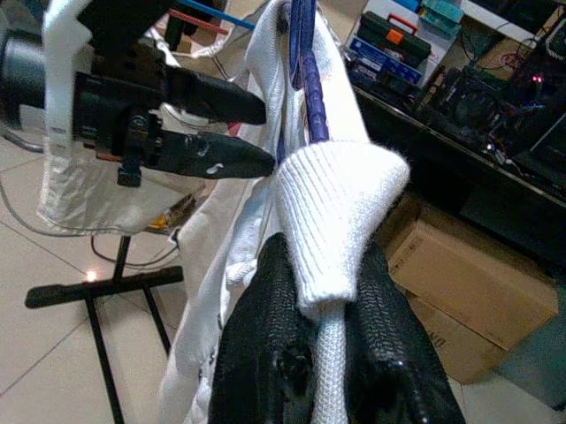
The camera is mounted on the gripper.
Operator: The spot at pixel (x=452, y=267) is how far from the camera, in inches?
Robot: 41.0 inches
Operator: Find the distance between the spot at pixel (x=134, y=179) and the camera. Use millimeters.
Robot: 184 millimeters
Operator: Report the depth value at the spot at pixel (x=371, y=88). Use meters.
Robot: 0.969 meters
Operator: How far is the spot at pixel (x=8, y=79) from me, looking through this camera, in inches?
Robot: 6.0 inches
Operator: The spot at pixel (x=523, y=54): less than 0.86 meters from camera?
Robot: no
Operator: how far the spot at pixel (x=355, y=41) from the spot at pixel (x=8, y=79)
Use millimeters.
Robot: 1231 millimeters
